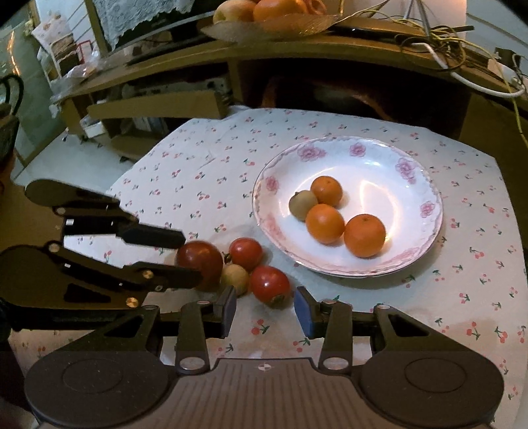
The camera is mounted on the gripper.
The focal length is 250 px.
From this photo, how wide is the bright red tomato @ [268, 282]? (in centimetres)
About 2.8 centimetres.
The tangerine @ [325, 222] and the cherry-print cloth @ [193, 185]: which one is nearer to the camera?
The tangerine, I think.
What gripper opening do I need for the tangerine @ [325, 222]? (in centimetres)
roughly 3.4 centimetres
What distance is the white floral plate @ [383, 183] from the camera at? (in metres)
Around 0.238 metres.
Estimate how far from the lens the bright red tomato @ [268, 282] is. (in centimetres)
18.0 centimetres from the camera.
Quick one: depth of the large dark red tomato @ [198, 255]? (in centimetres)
19.0 centimetres from the camera.
